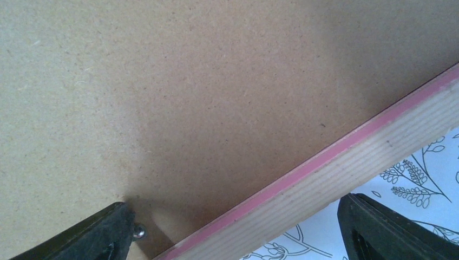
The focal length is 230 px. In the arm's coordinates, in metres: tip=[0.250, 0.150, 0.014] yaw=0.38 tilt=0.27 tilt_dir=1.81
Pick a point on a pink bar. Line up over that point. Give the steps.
Pink bar: pixel (435, 86)
Where the gripper would land: (235, 214)
Offset right in the image ≈ 0.075 m
Offset up in the image ≈ 0.051 m
Image right, in the arm's axes = (cos(yaw), sin(yaw)) = (cos(0.38), sin(0.38)) = (0.929, 0.371)
Image up, in the arm's axes = (-sin(yaw), cos(yaw)) = (-0.371, 0.929)
Move = offset right * image right + offset up * image up = 0.075 * (0.929, 0.371) + 0.051 * (-0.371, 0.929) = (0.051, 0.075) m
Goal = tip + move = (0.250, 0.150) + (0.051, 0.075) = (0.301, 0.225) m
Length of the move = sqrt(0.051^2 + 0.075^2) = 0.091 m
Lined up to begin with (within 0.02 m)? 0.091 >= 0.02, so no
